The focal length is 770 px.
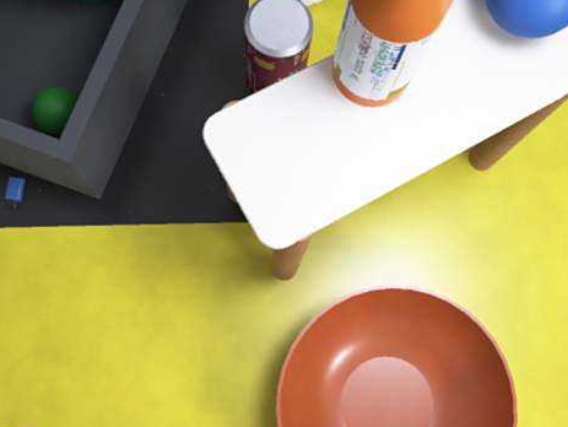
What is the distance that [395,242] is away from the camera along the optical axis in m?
0.694

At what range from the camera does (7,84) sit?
0.705 meters

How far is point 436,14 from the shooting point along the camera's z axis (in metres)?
0.391

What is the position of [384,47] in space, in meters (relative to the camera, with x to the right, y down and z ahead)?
(0.055, -0.090, 0.418)

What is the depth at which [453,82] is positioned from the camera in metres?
0.514

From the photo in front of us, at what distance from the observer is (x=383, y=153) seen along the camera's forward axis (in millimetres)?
502

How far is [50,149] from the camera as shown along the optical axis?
1.884ft

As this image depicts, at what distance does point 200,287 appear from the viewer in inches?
26.70

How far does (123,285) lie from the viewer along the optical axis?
2.217ft

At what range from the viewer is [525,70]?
0.518m

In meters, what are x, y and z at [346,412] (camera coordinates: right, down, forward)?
(0.053, 0.168, 0.657)

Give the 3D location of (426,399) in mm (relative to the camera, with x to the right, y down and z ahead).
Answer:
(122, 159, 662)
